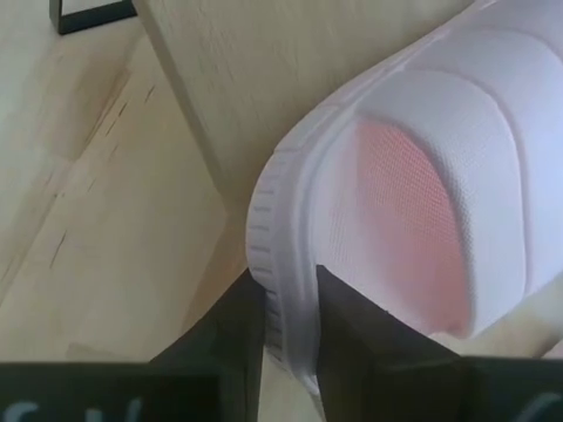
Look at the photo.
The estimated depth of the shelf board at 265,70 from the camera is 14 cm.
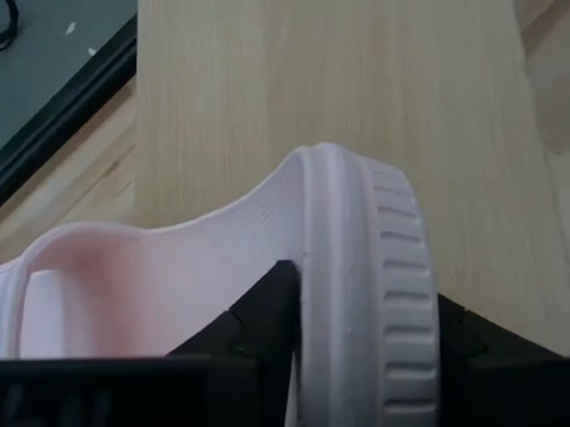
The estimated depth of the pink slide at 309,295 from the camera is 8 cm.
